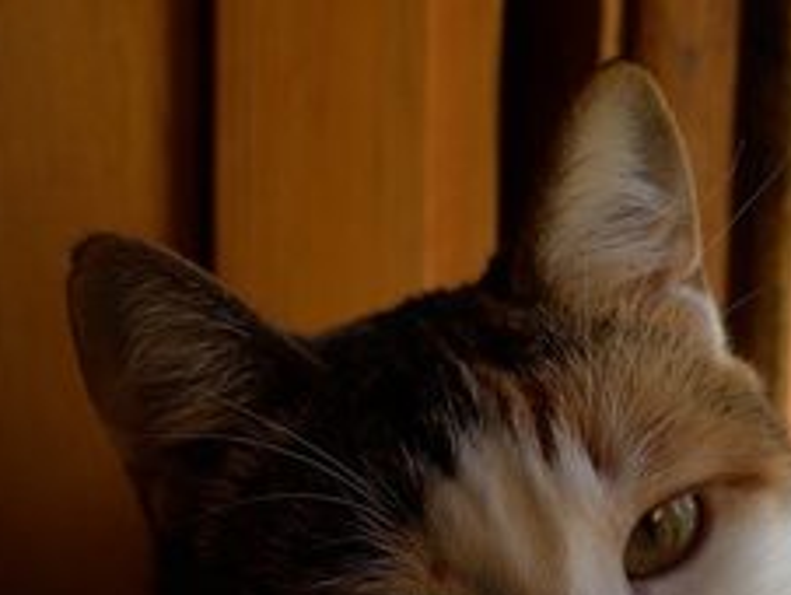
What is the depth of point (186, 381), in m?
0.488
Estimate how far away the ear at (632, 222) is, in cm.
50.5
